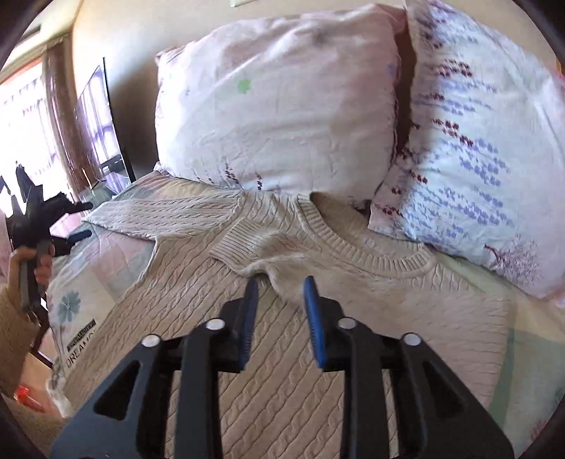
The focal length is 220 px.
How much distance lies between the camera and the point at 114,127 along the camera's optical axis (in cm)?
54.6

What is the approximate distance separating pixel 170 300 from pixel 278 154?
232 mm

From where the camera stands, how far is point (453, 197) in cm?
20.8

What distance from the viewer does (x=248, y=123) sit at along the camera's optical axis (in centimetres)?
26.7

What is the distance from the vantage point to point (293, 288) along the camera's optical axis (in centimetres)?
23.6

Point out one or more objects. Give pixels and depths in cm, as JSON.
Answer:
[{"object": "pink pillow", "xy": [275, 106], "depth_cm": 23.8}, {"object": "sweater", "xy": [283, 353], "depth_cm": 18.3}, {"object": "outstretched sleeve", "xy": [162, 212], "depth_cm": 36.1}]

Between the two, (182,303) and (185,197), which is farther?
(185,197)

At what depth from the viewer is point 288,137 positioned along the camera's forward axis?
0.260 metres

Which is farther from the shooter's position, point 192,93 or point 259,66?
point 192,93

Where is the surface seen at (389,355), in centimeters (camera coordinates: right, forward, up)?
(3.9, 6.2, -4.5)

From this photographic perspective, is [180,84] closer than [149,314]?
No

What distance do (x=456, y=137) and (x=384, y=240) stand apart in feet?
0.575

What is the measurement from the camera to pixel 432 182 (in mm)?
227

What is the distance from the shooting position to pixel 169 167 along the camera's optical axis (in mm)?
445

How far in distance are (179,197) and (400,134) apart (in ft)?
1.345

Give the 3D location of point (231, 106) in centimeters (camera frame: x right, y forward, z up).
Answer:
(-7.0, 26.0, 17.6)

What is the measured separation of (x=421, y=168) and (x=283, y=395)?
30.6 centimetres

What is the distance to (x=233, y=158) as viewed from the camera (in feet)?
1.047
